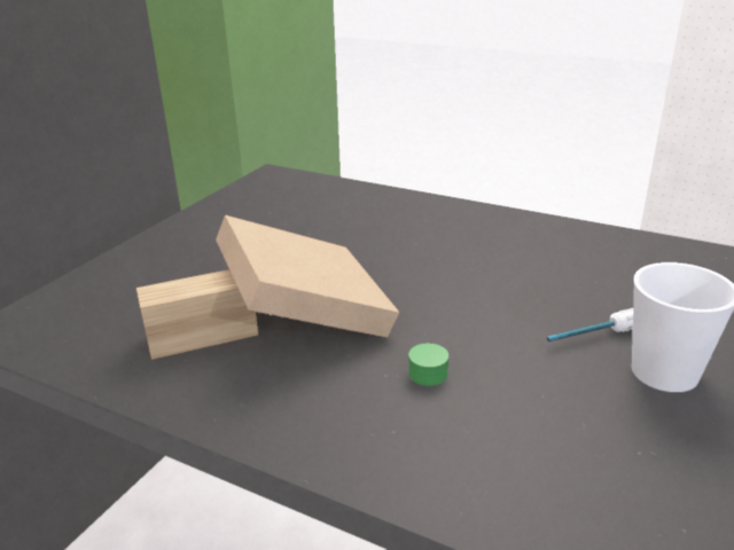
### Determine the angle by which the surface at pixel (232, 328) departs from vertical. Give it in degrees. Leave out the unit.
0

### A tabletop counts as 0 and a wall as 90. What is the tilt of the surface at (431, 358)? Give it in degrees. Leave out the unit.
0

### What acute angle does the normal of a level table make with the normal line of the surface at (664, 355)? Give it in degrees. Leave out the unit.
82

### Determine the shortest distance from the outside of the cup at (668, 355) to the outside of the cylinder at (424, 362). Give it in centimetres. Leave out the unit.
17.0

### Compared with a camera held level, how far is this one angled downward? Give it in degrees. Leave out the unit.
29

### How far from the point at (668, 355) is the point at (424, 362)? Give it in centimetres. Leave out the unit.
21.3

